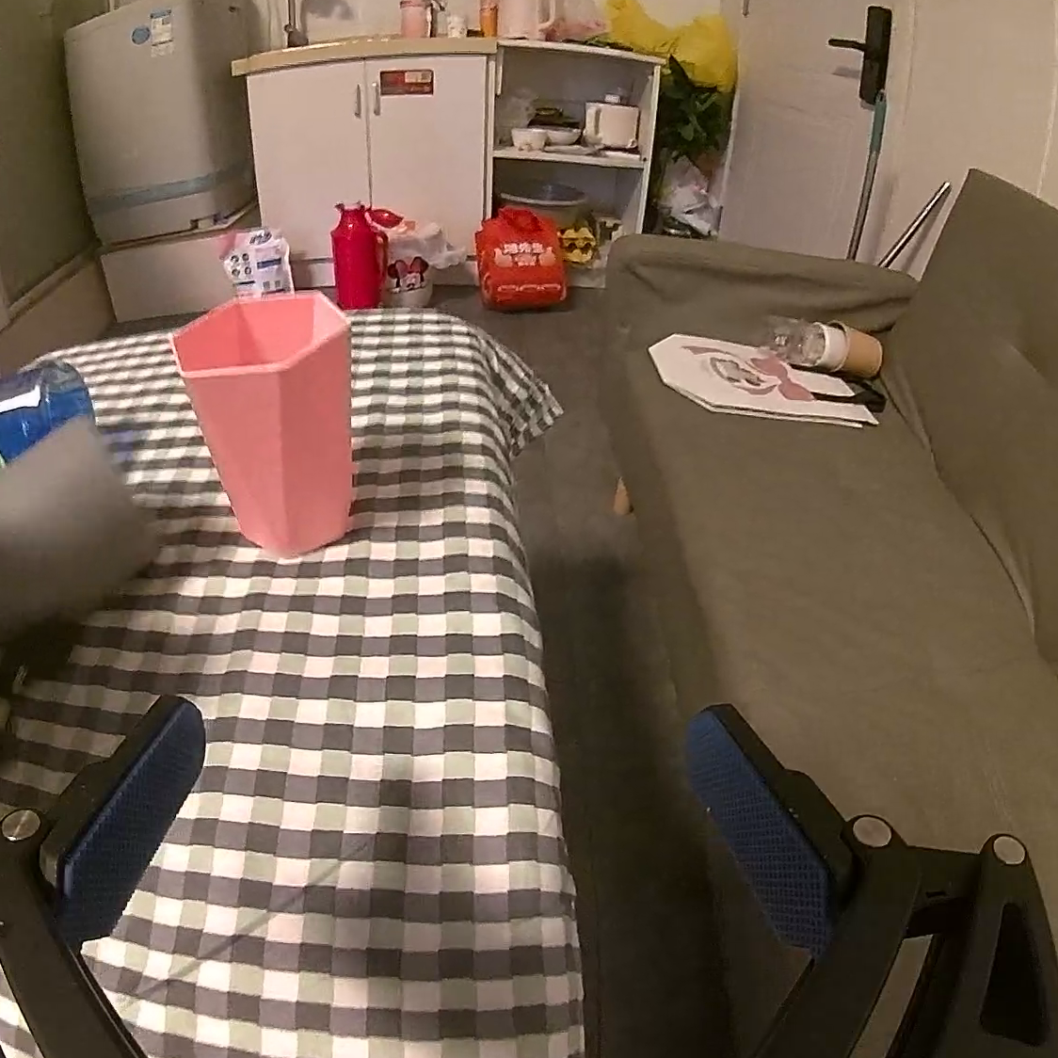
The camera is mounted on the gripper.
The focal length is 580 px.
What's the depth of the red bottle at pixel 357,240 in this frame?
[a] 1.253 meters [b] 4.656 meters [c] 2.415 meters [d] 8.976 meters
a
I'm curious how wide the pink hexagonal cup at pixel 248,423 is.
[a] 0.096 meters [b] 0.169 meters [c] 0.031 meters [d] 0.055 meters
d
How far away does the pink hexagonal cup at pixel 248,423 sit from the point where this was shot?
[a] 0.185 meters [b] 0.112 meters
a
